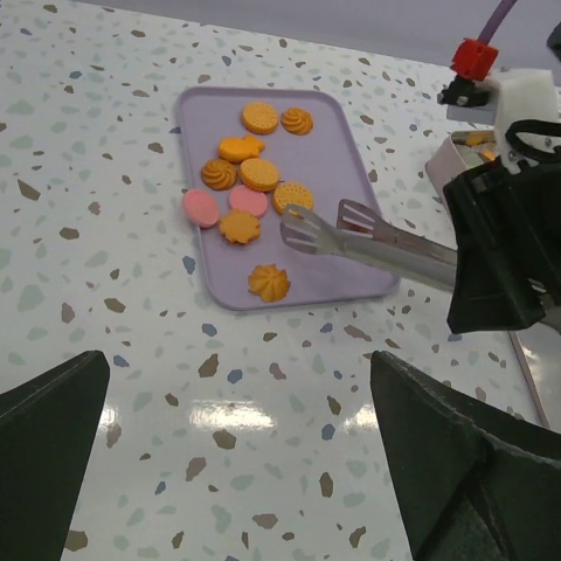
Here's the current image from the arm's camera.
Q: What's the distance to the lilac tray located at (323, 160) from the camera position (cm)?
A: 57.2 cm.
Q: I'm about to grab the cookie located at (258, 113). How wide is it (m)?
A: 0.045 m.
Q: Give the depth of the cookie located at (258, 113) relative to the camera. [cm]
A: 57.0 cm.
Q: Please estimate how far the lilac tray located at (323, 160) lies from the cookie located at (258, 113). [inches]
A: 3.9 in.
